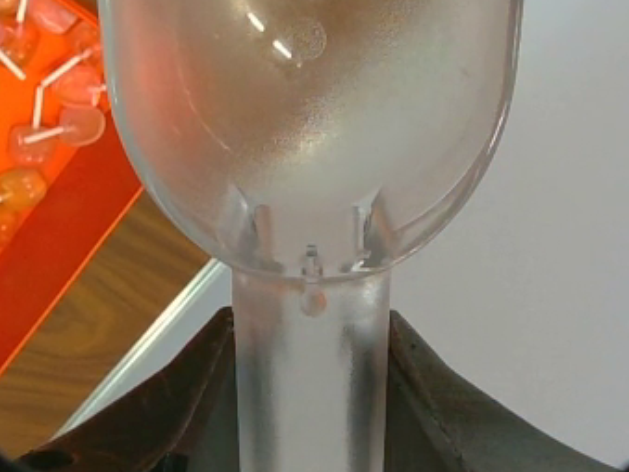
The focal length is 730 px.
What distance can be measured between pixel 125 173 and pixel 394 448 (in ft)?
0.891

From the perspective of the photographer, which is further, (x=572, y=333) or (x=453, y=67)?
(x=572, y=333)

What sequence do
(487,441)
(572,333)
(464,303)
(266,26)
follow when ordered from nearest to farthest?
1. (487,441)
2. (266,26)
3. (572,333)
4. (464,303)

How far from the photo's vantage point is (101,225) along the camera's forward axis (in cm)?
34.7

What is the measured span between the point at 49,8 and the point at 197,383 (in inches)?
10.33

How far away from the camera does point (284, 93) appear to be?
4.06 inches

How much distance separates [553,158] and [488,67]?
1.270 feet

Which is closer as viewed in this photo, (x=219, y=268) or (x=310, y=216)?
(x=310, y=216)

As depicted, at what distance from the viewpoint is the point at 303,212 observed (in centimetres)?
10.7

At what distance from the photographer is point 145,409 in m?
0.091

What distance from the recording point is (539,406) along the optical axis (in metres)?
0.414

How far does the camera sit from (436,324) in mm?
461

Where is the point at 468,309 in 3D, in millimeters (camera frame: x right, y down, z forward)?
(96, 46, 456)

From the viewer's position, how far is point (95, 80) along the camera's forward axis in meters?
0.349

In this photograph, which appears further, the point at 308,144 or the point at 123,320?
the point at 123,320

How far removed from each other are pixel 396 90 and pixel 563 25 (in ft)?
1.472

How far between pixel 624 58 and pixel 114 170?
0.334 meters

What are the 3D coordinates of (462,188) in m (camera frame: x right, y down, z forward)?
(0.023, -0.007, 0.111)

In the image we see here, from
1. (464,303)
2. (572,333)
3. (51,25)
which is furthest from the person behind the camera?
(464,303)

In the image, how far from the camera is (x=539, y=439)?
0.081 meters

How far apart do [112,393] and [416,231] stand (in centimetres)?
43.0

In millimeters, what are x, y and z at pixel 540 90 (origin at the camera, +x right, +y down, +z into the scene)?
(154, -99, 492)

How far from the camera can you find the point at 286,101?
103mm
